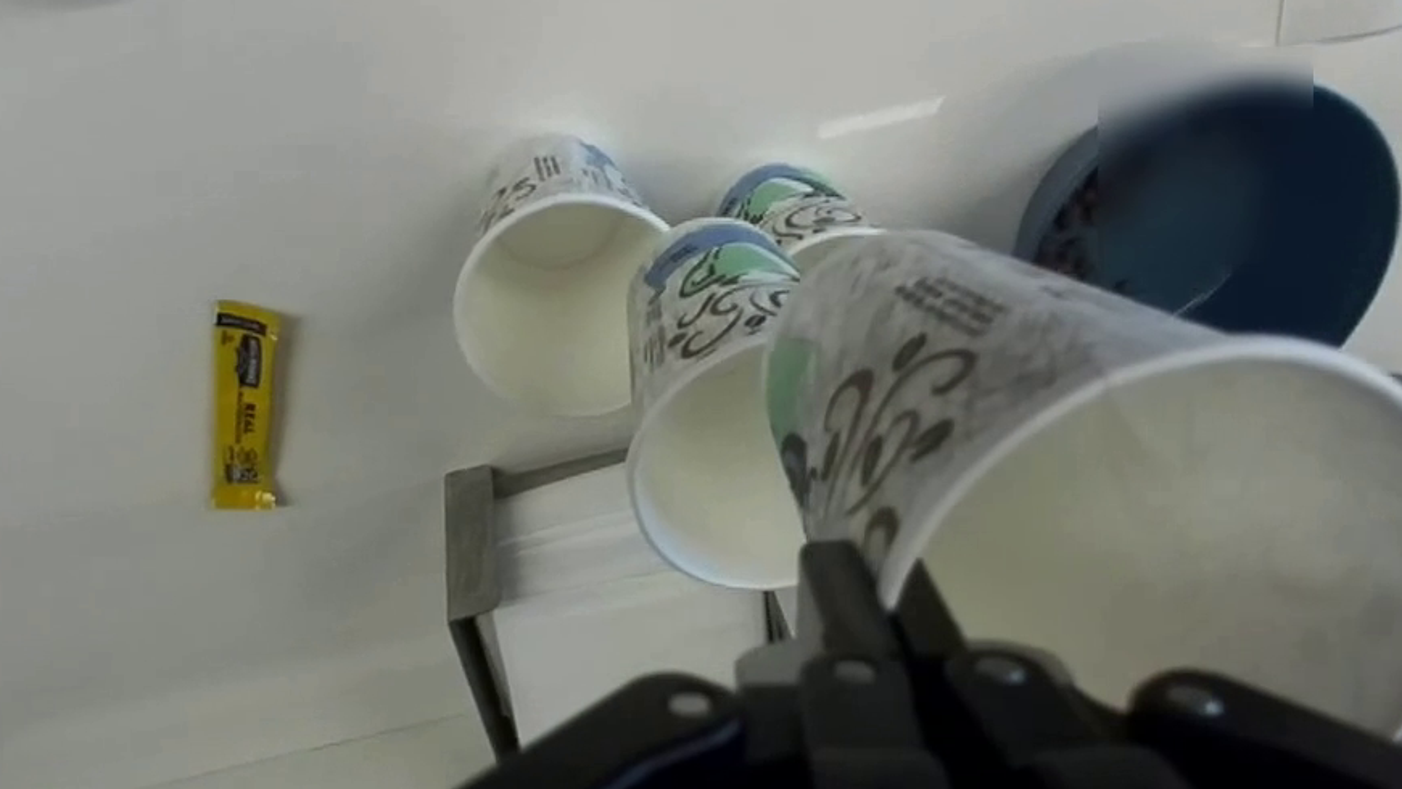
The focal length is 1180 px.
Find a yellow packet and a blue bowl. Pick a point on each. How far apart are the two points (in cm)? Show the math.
Yellow packet: pixel (248, 327), depth ≈ 51.7 cm
Blue bowl: pixel (1214, 206), depth ≈ 56.1 cm
Offset in the image plane ≈ 44.8 cm
Depth offset = 56.1 - 51.7 = 4.4 cm
Distance = √(offset in the image plane² + depth offset²) = √(44.8² + 4.4²) = 45.0 cm
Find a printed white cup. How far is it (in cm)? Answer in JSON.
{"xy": [713, 287], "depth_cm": 35.1}
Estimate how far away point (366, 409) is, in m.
0.56
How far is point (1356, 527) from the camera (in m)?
0.18
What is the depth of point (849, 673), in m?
0.13
